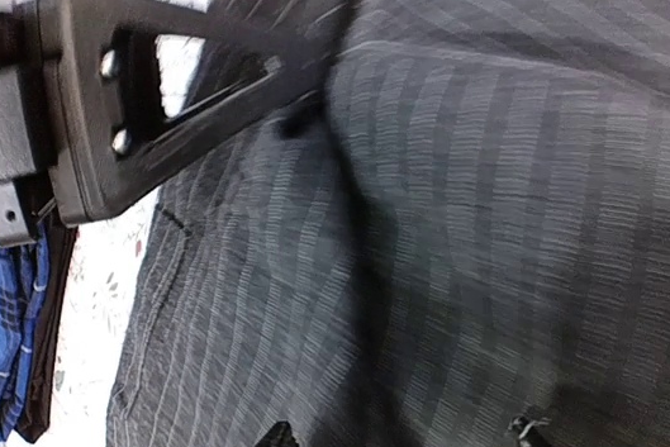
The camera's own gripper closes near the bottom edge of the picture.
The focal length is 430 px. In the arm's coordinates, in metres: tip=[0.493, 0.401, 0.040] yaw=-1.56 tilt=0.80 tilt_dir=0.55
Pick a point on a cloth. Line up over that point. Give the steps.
Cloth: pixel (533, 208)
Where the gripper would land: (435, 420)
Gap right in the image ≈ 0.033 m
Gap up in the image ≈ 0.054 m
Image right, in the arm's axes = (cos(yaw), sin(yaw)) = (cos(-1.56), sin(-1.56)) = (0.011, -1.000)
Image up, in the arm's axes = (-sin(yaw), cos(yaw)) = (1.000, 0.011)
Move = gap right × image right + gap up × image up = 0.033 × (0.011, -1.000) + 0.054 × (1.000, 0.011) = (0.054, -0.032) m
Target = tip + move = (0.493, 0.401) + (0.054, -0.032) = (0.547, 0.369) m
Length of the move = √(0.054² + (-0.032)²) = 0.063 m
Lined up to begin with (within 0.02 m)? 0.063 ≥ 0.02, so no
